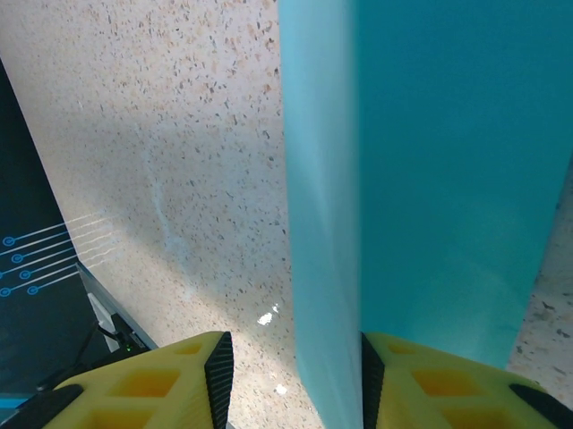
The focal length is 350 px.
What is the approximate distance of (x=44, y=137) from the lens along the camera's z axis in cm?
51.1

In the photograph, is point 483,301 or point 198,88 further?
point 198,88

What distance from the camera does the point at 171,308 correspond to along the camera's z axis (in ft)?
1.140

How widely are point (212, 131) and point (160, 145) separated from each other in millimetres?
68

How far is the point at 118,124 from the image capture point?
0.276 meters

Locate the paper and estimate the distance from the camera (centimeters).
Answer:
(430, 179), 10.0 centimeters

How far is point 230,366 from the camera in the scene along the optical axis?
0.308 feet

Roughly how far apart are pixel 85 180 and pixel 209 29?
33.9cm

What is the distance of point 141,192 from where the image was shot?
290mm

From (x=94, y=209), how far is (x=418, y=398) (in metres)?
0.464

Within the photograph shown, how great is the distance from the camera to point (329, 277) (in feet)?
0.494

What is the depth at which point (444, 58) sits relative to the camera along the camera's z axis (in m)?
0.087

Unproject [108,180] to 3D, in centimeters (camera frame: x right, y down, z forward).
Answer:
(-17.9, -3.7, 34.8)

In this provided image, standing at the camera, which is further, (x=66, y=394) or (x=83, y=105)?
(x=83, y=105)

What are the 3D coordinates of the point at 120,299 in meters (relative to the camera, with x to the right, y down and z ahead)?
(-0.252, 0.123, 0.525)

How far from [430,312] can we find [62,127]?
0.452m

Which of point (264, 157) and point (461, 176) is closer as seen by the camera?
point (461, 176)

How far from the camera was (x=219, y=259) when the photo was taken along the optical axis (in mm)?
230
